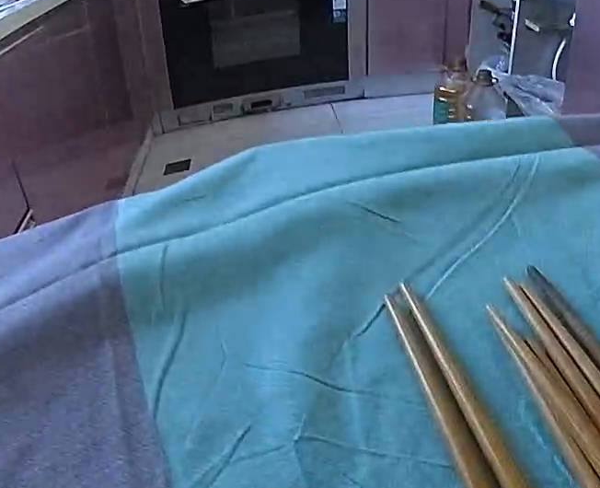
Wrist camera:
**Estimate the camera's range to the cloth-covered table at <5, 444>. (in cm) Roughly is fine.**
Around 17 cm.

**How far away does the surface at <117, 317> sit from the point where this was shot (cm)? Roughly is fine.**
Its depth is about 21 cm.

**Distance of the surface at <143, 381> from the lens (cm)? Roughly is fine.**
I'd say 19 cm.

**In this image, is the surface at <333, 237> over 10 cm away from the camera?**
yes

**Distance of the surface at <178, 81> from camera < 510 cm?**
yes

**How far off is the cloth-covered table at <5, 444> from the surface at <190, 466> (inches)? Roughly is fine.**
roughly 3 in

